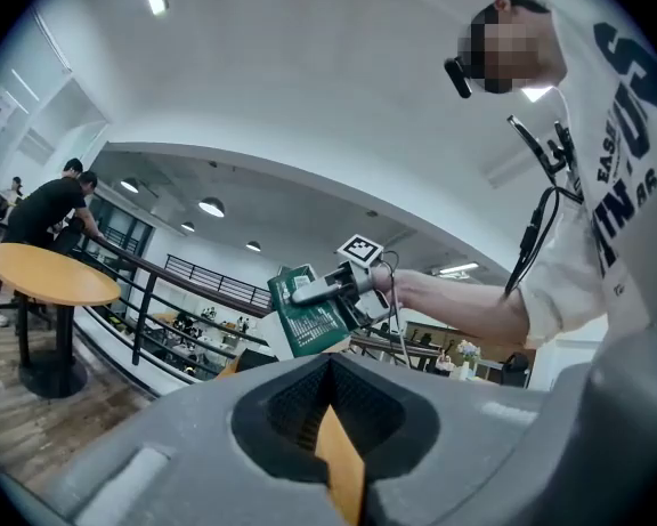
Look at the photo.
> Does the photo show a packet? Answer in JSON.
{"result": true}
> Distance of the spot at [368, 233] relative to the spot at [233, 256]? [feet] Answer in JSON.
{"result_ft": 17.8}
